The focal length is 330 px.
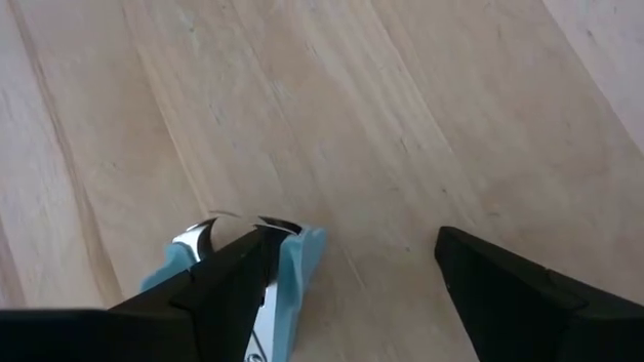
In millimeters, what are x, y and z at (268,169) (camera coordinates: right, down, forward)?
(-19, -4, 121)

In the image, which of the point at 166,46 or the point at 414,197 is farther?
the point at 166,46

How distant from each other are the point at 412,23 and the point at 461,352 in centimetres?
10.9

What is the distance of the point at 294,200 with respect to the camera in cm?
11.8

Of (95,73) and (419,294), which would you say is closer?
(419,294)

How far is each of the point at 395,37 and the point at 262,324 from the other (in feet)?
0.341

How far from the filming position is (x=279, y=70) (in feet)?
0.401

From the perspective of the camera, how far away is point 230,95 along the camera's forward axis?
0.412ft

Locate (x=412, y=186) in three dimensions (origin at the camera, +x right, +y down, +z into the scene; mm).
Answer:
(30, 2, 110)

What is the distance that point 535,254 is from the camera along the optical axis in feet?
0.333

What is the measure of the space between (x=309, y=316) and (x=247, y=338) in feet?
0.109

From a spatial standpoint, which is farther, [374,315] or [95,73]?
[95,73]

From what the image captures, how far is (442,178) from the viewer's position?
0.108 metres

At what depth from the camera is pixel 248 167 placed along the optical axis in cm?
12.2

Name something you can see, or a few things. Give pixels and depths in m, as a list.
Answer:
- small light blue staple remover (269, 279): 0.102 m

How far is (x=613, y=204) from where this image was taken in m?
0.098

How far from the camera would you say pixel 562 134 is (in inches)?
4.03

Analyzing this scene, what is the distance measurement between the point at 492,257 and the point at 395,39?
77 mm
